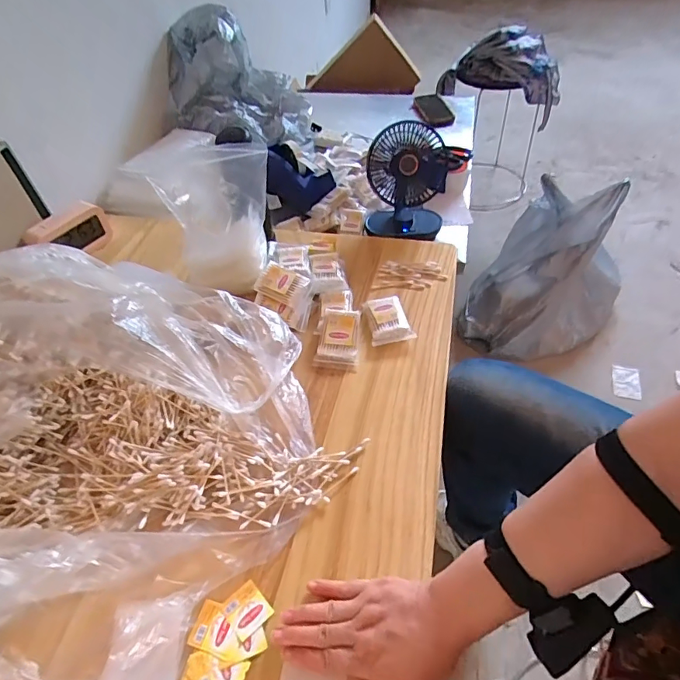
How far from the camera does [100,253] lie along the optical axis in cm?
91.5

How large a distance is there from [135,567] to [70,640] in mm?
77

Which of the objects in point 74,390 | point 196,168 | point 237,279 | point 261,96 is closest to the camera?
point 74,390

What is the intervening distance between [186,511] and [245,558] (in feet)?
0.285

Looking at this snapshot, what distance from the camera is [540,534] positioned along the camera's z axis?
1.222 ft

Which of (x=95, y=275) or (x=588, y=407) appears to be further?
(x=95, y=275)

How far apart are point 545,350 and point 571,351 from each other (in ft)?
0.228

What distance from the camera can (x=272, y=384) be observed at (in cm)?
58.3

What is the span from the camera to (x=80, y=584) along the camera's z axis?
0.459 m

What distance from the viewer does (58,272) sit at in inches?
23.31

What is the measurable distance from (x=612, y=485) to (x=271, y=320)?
0.429 meters

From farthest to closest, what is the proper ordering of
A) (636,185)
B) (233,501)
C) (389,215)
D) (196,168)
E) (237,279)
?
1. (636,185)
2. (389,215)
3. (237,279)
4. (196,168)
5. (233,501)

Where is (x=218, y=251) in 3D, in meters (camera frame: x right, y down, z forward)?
(-0.185, -0.135, 0.712)

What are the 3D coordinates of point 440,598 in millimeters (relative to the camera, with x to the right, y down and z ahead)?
(88, 227, 410)

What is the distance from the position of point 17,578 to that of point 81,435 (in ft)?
0.614

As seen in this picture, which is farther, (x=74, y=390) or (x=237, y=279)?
(x=237, y=279)

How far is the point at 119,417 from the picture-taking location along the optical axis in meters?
0.582

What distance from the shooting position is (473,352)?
130.1 cm

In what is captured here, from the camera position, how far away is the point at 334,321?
0.686m

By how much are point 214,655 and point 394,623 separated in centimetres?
17.4

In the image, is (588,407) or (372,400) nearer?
(588,407)

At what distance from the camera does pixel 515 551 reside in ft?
1.256

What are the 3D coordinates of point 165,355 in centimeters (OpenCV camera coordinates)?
(-20.3, 1.8, 54.2)
